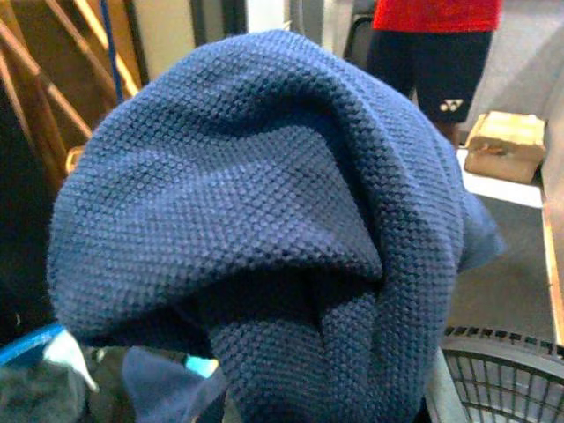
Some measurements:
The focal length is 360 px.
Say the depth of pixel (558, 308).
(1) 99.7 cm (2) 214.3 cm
(1) 99.7 cm

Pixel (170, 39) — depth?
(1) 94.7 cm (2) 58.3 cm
(1) 94.7 cm

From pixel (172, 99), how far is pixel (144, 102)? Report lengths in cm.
0.5 cm

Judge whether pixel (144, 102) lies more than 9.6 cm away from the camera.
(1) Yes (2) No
(2) No

